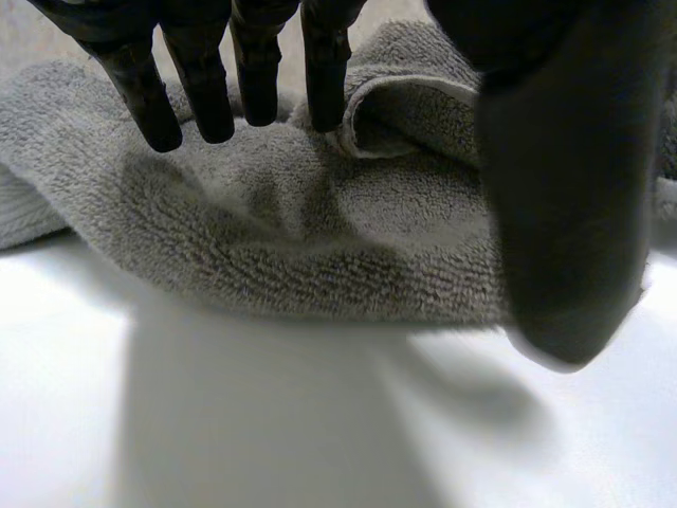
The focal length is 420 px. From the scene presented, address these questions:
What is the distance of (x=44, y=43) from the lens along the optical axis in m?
0.552

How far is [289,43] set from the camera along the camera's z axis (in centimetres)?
64.8

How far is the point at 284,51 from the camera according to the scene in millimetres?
650

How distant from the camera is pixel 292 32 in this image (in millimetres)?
642
